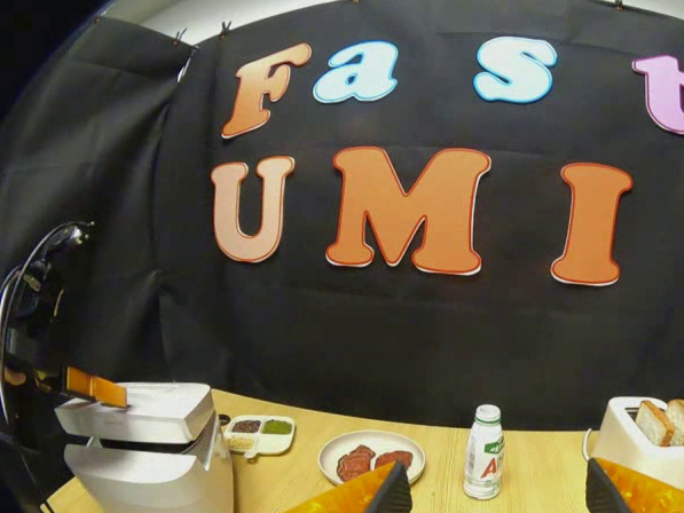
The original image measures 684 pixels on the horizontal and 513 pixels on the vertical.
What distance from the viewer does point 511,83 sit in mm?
712

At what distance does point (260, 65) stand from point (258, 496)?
123.2 centimetres

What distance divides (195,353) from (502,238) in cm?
106.0

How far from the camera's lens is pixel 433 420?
0.78 m

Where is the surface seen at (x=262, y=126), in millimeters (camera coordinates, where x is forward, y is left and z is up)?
(985, 261, 415)

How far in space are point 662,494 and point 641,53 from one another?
1.08 m

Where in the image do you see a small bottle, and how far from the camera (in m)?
(484, 436), 0.419 m

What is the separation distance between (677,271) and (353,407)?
89.0 cm

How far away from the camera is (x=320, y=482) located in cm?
52.8

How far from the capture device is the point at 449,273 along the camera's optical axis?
0.76m

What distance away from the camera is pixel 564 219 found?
26.02 inches

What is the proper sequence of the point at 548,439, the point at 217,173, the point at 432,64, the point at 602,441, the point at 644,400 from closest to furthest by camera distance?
1. the point at 644,400
2. the point at 602,441
3. the point at 548,439
4. the point at 432,64
5. the point at 217,173

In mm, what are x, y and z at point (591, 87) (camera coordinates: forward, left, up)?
(635, -522, 492)

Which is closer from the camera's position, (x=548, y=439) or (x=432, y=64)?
(x=548, y=439)

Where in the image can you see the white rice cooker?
(152,457)

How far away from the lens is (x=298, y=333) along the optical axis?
0.94 metres

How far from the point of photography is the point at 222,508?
1.252ft

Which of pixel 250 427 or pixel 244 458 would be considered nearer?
pixel 244 458

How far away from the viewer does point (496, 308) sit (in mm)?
718
